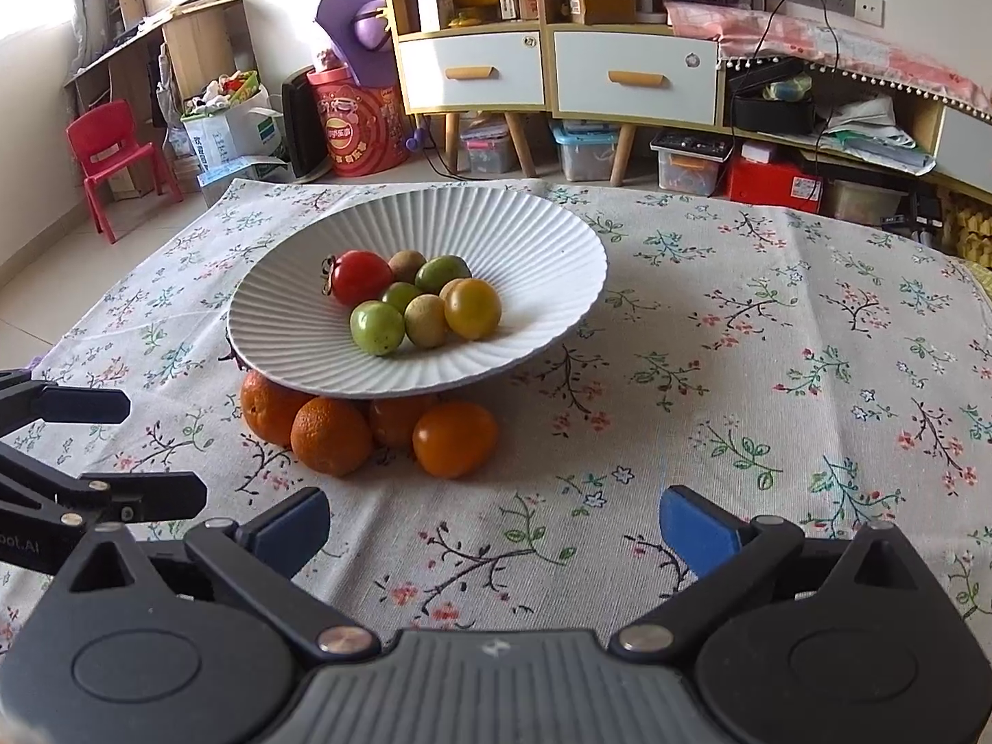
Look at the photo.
How much jaw opening does the yellow-orange tomato at (454,434) require?
Answer:
0.035 m.
Camera-wise, the white ribbed plate at (541,257) or the yellow-orange tomato at (454,434), which is closer?
Answer:
The yellow-orange tomato.
Tell me the distance between the white ribbed plate at (541,257) and the yellow-orange tomato at (454,434).
Answer:
0.135 m.
